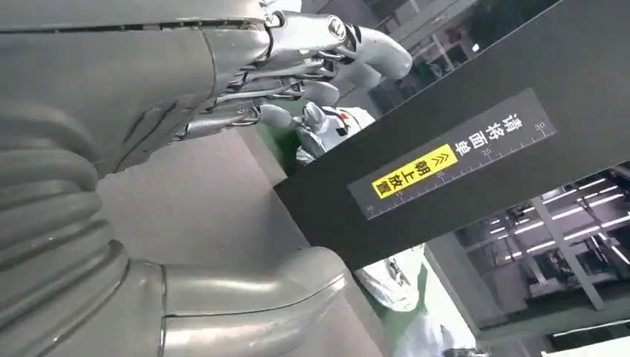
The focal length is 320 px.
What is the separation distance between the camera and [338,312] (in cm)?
40.8

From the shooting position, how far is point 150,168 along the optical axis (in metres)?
0.276

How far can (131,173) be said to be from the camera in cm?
25.8

